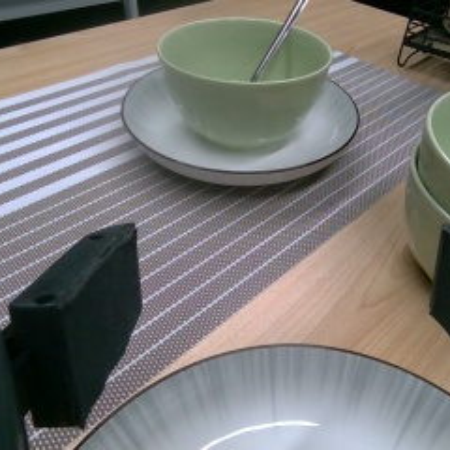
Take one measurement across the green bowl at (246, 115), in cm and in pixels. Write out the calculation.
Real span ≈ 12.8 cm
Opposite edges: (163, 76), (320, 90)
Span in pixels = √((320 − 163)² + (90 − 76)²) = 158 px
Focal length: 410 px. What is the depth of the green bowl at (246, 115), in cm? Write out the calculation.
Depth = focal length × real span / span in pixels = 410 × 12.8 / 158 = 33.2 cm
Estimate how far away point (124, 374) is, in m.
0.203
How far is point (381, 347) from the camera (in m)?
0.254
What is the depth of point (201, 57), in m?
0.391
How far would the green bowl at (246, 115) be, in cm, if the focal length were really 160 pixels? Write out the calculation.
Depth = focal length × real span / span in pixels = 160 × 12.8 / 158 = 13.0 cm
